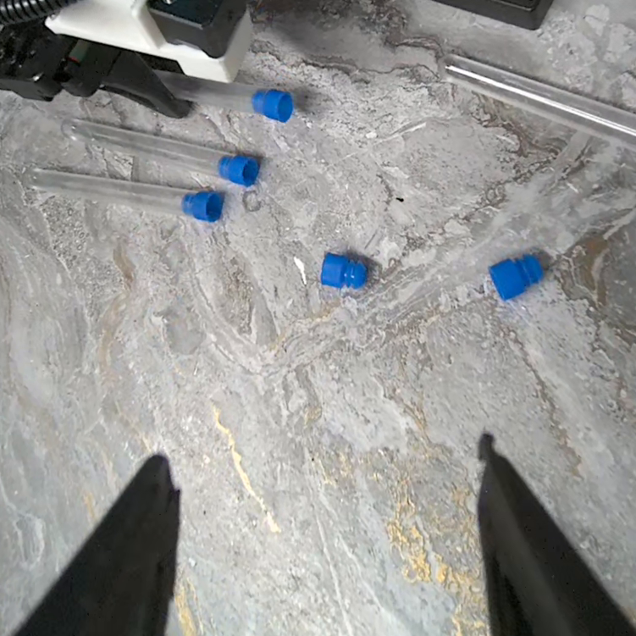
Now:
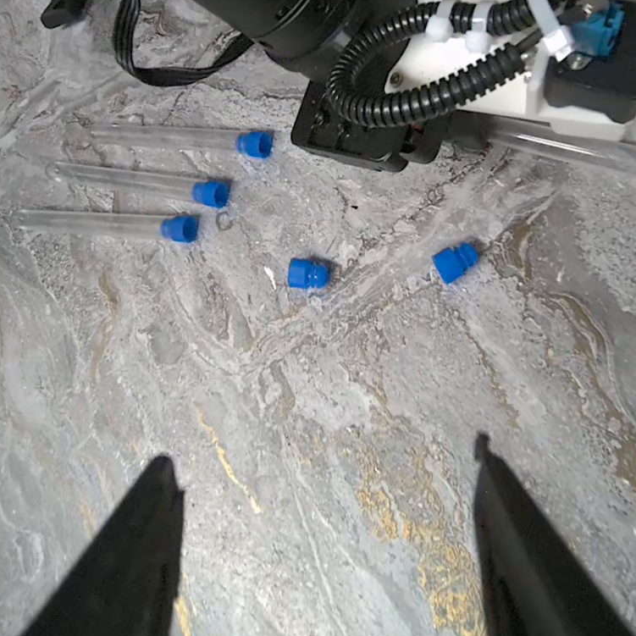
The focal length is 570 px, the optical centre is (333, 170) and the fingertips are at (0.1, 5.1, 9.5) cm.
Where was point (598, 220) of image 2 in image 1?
out of view
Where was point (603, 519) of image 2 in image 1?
out of view
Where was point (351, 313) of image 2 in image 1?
[390, 321]
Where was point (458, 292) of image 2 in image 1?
[516, 310]
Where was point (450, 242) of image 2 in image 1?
[511, 252]
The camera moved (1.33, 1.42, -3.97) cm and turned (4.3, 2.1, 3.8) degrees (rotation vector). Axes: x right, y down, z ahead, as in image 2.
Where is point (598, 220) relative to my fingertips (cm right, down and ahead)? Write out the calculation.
Same point in image 1: out of view, so can't triangulate
Estimated depth ≈ 28.6 cm
Right of the camera = (x - centre x) · depth / focal length = (598 - 333) · 28.6 / 570 = 13.3 cm
Down from the camera = (y - centre y) · depth / focal length = (220 - 170) · 28.6 / 570 = 2.5 cm
From the fingertips = (right, down, depth) - fingertips = (13.3, 2.5, 28.6) - (0.1, 5.1, 9.5) = (13.2, -2.6, 19.1) cm
Would the fingertips close on that exact spot? no
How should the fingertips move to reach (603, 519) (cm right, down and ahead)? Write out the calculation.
Same point in image 1: out of view, so can't triangulate
Estimated depth ≈ 23.8 cm
Right of the camera ≈ 11.3 cm
Down from the camera ≈ 13.7 cm
From the fingertips = (right, down, depth) - fingertips = (11.3, 13.7, 23.8) - (0.1, 5.1, 9.5) = (11.2, 8.6, 14.3) cm
Would the fingertips close on that exact spot? no
